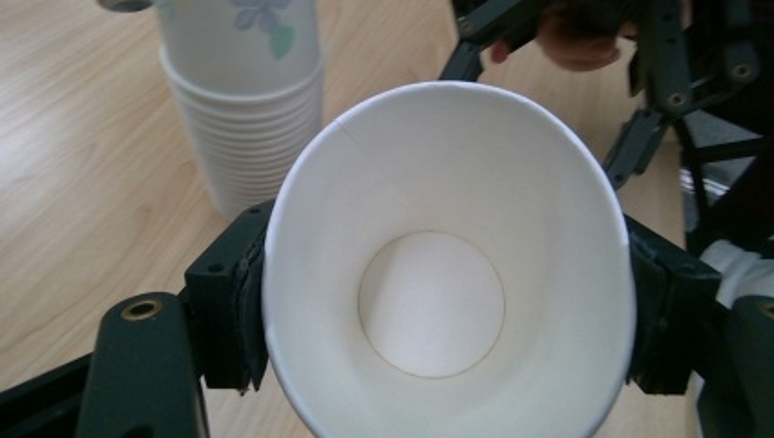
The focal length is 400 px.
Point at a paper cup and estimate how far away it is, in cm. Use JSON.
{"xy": [449, 291], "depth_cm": 12.2}
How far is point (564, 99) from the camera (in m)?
0.37
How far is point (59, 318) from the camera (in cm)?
20.4
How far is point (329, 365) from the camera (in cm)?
8.4
